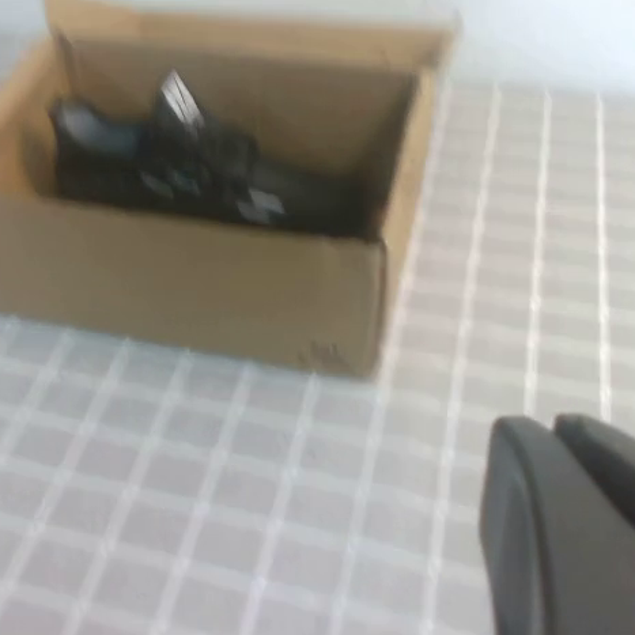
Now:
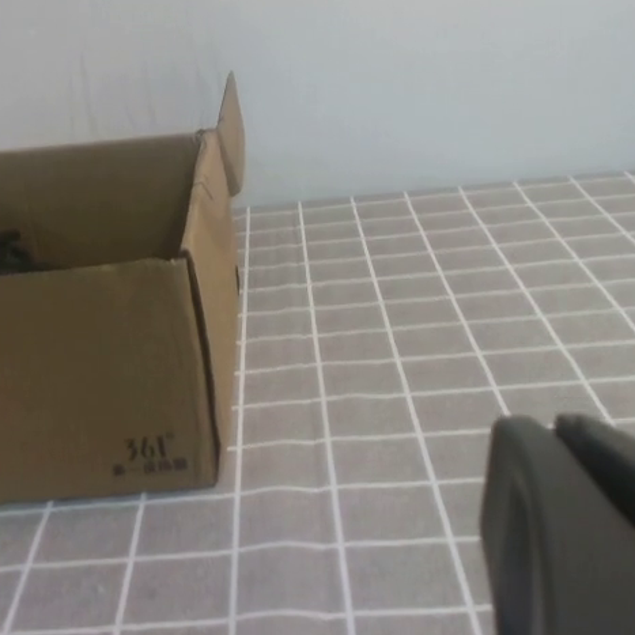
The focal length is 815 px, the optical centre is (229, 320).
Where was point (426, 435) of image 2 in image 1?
[536, 377]
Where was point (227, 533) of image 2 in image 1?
[370, 420]
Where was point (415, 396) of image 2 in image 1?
[537, 339]
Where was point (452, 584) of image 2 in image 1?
hidden
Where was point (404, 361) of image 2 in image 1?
[540, 303]
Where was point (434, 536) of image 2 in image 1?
hidden
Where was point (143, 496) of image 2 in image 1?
[314, 374]
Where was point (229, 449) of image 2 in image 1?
[383, 350]
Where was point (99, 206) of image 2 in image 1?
[322, 114]
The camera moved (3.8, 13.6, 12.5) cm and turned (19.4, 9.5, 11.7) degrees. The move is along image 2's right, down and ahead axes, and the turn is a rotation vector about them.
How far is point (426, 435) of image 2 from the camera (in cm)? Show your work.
Match in image 1: (536, 377)
Lens distortion: small
Corrected for the turn = (536, 377) rotated by (-19.4, -9.5, -11.7) degrees = (439, 607)
Shift in y = 607 − 435 = 172 px
Pixels from centre = 607 − 320 = 287 px
Depth = (focal length × move down − pixels from centre × move ahead) ÷ shift = (815 × 13.6 − 287 × 12.5) ÷ 172 = (11084 − 3587.5) ÷ 172 = 7496.5 ÷ 172 = 43.6 cm
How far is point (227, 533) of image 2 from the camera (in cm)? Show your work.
Match in image 1: (370, 420)
Lens distortion: small
Corrected for the turn = (370, 420) rotated by (-19.4, -9.5, -11.7) degrees = (289, 698)
Shift in y = 698 − 533 = 165 px
Pixels from centre = 698 − 320 = 378 px
Depth = (focal length × move down − pixels from centre × move ahead) ÷ shift = (815 × 13.6 − 378 × 12.5) ÷ 165 = (11084 − 4725) ÷ 165 = 6359 ÷ 165 = 38.5 cm
